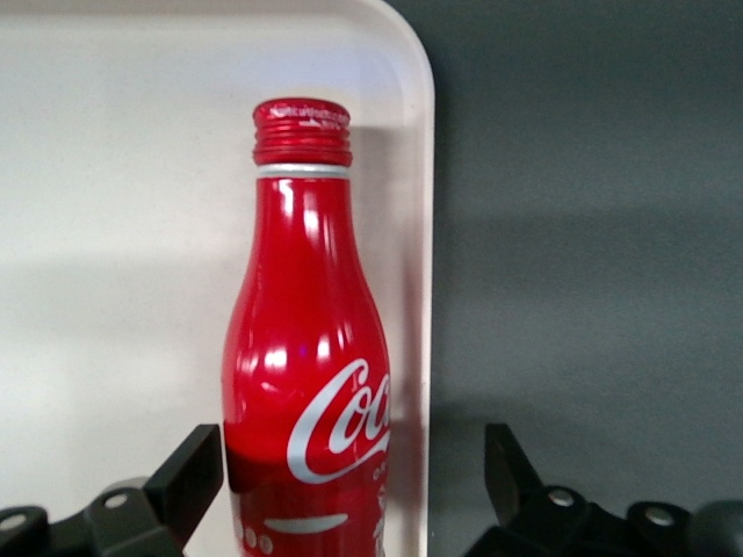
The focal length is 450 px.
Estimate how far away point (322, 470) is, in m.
0.12
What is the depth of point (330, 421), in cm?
12.0
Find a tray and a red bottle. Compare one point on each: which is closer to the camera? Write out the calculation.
Tray: at (130, 98), depth ≈ 15.8 cm
Red bottle: at (305, 368), depth ≈ 11.9 cm
Comparison: 11.9 < 15.8
Answer: red bottle
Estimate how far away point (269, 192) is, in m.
0.12
